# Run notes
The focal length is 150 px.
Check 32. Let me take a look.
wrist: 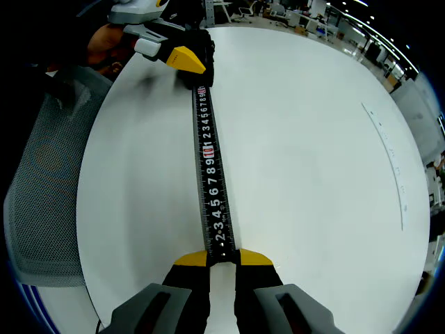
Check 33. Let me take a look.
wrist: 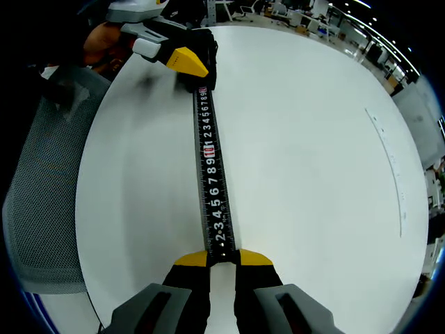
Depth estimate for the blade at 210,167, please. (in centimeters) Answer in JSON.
{"estimate_cm": 12.7}

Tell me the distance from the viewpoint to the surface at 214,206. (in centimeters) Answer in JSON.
{"estimate_cm": 11.6}

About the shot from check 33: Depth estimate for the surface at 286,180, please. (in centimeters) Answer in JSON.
{"estimate_cm": 13.9}

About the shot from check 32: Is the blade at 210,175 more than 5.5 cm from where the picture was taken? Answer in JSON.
{"estimate": true}

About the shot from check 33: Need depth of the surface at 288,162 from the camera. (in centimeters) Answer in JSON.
{"estimate_cm": 14.4}

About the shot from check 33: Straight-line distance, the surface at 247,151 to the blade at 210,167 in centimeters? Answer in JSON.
{"estimate_cm": 4.4}

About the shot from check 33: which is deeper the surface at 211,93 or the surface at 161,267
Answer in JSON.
{"estimate": "surface at 211,93"}

